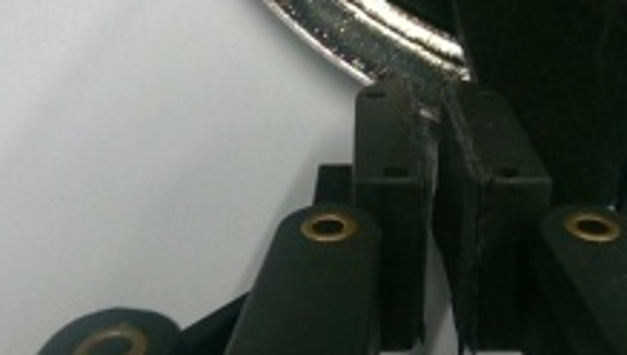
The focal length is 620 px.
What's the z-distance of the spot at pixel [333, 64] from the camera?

12.1 cm

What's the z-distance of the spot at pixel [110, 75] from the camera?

12.3 cm

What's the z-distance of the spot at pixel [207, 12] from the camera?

12.8 cm

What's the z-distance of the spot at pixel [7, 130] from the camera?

11.9 cm

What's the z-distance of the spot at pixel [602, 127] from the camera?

9.9 cm

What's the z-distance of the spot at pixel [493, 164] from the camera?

8.0 cm

